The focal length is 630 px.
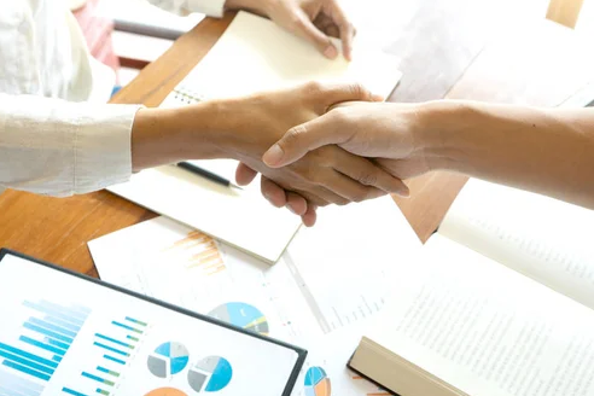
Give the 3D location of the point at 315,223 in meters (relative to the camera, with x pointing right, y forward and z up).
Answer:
(0.03, 0.93, -0.04)

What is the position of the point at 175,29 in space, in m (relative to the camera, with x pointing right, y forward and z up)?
(-0.34, 1.75, 0.47)

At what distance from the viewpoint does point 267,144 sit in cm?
90

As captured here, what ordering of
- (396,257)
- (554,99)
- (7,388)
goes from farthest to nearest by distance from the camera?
1. (554,99)
2. (396,257)
3. (7,388)

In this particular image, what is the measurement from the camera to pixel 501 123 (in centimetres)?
85

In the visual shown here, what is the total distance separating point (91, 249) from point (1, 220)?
0.13m

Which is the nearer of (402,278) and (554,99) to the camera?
(402,278)

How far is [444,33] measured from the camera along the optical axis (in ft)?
3.87

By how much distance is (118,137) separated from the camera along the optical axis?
83cm

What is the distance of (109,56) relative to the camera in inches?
69.3

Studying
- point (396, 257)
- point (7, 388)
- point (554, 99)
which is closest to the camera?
point (7, 388)

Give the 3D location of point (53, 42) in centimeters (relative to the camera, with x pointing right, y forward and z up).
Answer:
(-43, 111, 27)

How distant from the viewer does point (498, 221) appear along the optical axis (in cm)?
87

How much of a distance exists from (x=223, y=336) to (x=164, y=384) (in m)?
0.09

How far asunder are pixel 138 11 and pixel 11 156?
140 centimetres

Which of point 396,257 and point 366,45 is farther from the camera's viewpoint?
point 366,45

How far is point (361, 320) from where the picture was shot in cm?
82

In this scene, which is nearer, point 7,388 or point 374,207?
point 7,388

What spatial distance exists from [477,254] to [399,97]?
35 cm

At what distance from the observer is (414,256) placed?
881 millimetres

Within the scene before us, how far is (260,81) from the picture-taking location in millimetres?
1052

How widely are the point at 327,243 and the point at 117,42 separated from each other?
1.40 metres

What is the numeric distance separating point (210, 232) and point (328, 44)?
0.42 metres
